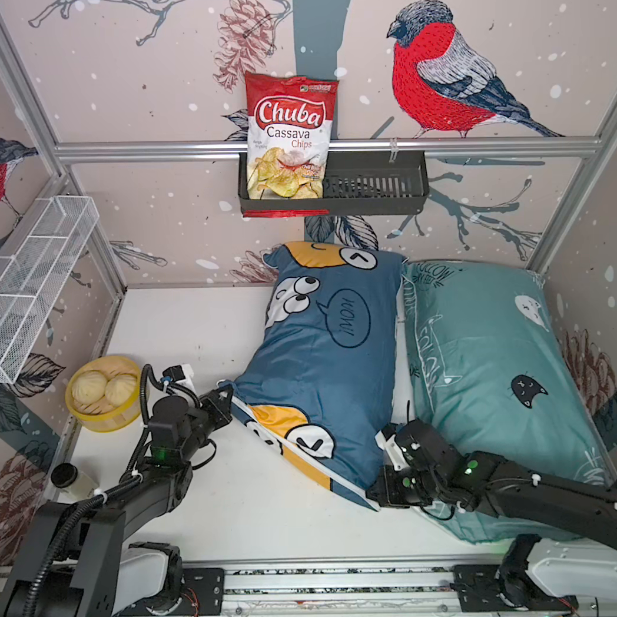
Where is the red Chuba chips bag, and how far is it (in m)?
(291, 119), 0.845 m
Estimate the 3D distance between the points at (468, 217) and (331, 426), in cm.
67.7
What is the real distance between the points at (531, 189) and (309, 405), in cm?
76.7
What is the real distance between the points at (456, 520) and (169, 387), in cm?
59.4
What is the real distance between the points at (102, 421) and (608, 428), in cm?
112.0
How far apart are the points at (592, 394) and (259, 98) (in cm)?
99.2
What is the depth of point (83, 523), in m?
0.476
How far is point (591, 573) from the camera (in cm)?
54.1
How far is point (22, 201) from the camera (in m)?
0.882
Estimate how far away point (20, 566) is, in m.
0.430
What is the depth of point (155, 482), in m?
0.609
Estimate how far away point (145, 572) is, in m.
0.593
